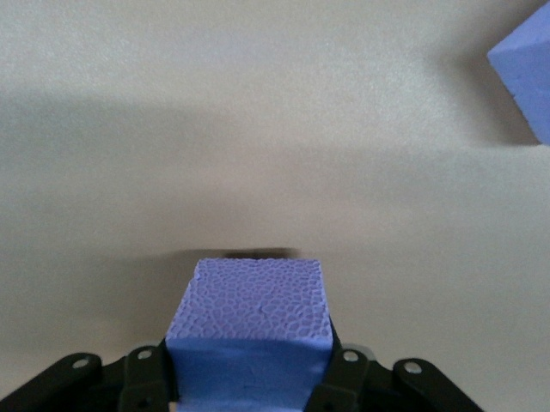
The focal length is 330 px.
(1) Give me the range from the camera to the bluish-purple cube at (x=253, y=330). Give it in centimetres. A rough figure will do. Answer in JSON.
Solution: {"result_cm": 12}
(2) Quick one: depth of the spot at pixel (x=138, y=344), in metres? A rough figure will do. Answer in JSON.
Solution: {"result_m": 0.19}
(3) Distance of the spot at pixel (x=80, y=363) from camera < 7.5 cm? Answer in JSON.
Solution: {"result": false}
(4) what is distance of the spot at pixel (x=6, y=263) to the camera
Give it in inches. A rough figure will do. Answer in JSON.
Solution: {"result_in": 7}
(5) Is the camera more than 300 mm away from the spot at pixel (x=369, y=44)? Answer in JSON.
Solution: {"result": false}
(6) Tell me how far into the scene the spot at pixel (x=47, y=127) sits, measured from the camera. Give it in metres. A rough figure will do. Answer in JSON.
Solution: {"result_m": 0.16}
